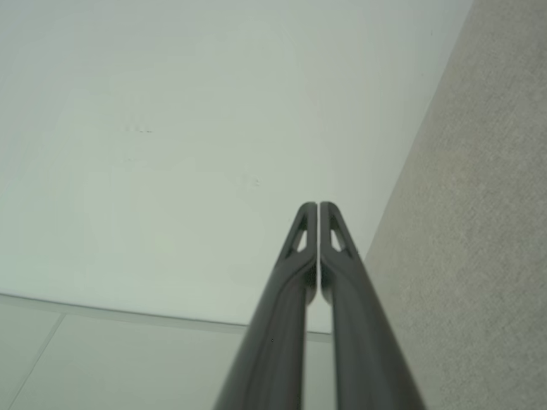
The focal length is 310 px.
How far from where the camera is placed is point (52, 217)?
0.836 m

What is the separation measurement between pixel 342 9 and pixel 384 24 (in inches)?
3.02

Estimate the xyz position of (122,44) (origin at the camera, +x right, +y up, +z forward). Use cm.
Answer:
(-27.8, 30.0, 59.9)

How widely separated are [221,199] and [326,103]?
1.116ft

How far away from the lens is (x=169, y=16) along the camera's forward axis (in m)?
0.554

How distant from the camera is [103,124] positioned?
2.289 ft

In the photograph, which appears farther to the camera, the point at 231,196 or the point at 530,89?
the point at 231,196

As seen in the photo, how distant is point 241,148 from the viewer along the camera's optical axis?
0.688 meters

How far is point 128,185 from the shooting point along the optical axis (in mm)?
752

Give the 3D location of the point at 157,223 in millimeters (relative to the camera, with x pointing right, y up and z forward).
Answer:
(-276, -44, 788)

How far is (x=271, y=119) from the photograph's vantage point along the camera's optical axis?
2.090 ft

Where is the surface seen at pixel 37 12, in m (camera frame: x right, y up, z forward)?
(-0.428, 0.349, 0.587)

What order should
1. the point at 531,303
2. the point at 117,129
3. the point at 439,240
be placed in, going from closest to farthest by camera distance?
1. the point at 531,303
2. the point at 439,240
3. the point at 117,129

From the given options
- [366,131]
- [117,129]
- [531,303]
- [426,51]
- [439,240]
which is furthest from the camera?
[117,129]

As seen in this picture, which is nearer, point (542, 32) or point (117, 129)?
point (542, 32)

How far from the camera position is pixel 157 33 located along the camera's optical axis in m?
0.576

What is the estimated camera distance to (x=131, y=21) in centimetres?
57.0

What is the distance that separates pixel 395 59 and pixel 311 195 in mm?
338

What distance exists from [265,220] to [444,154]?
54.9 centimetres

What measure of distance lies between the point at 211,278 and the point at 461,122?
736 millimetres

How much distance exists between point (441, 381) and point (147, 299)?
33.87 inches

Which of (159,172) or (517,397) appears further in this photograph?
(159,172)

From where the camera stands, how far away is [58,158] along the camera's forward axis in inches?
29.15
